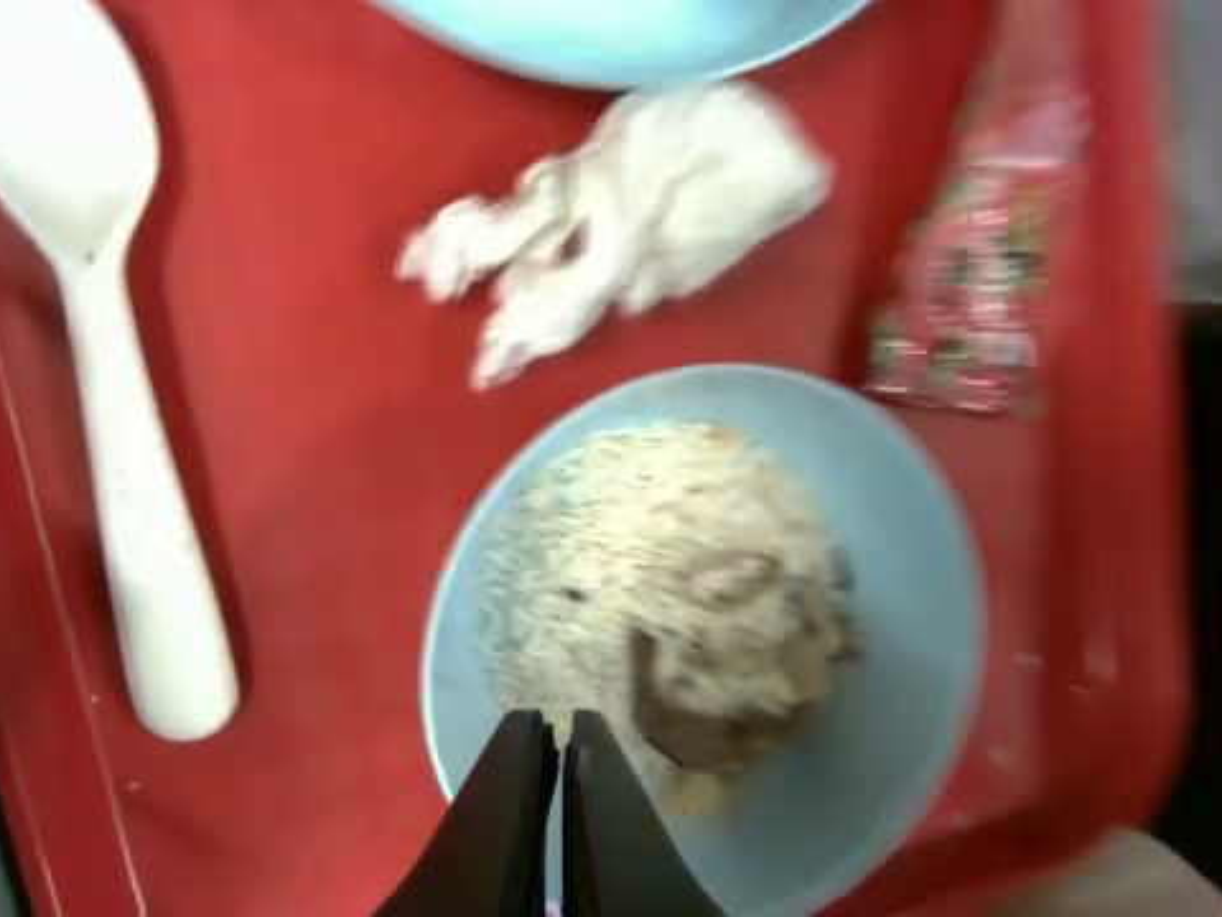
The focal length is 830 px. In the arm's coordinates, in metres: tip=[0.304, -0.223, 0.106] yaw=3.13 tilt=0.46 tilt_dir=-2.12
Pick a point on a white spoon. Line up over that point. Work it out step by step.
White spoon: pixel (103, 383)
Going straight down, the gripper lands at: (456, 586)
Error right in the image ≈ -0.072 m
Error up in the image ≈ 0.044 m
Image right, in the arm's axes = (cos(yaw), sin(yaw)) = (cos(3.13), sin(3.13)) = (-1.000, 0.012)
Image up, in the arm's axes = (-sin(yaw), cos(yaw)) = (-0.012, -1.000)
Move = error right * image right + error up * image up = -0.072 * (-1.000, 0.012) + 0.044 * (-0.012, -1.000) = (0.071, -0.045) m
Target = tip + move = (0.304, -0.223) + (0.071, -0.045) = (0.375, -0.268) m
Distance to move = sqrt(0.071^2 + (-0.045)^2) = 0.084 m
Already lined up (within 0.02 m)? 0.084 >= 0.02, so no
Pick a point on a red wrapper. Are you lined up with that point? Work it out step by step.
Red wrapper: pixel (981, 243)
Going straight down, the gripper lands at: (456, 586)
Error right in the image ≈ 0.136 m
Error up in the image ≈ 0.084 m
Image right, in the arm's axes = (cos(yaw), sin(yaw)) = (cos(3.13), sin(3.13)) = (-1.000, 0.012)
Image up, in the arm's axes = (-sin(yaw), cos(yaw)) = (-0.012, -1.000)
Move = error right * image right + error up * image up = 0.136 * (-1.000, 0.012) + 0.084 * (-0.012, -1.000) = (-0.137, -0.082) m
Target = tip + move = (0.304, -0.223) + (-0.137, -0.082) = (0.167, -0.305) m
Distance to move = sqrt((-0.137)^2 + (-0.082)^2) = 0.160 m
Lined up (within 0.02 m)? 0.160 >= 0.02, so no
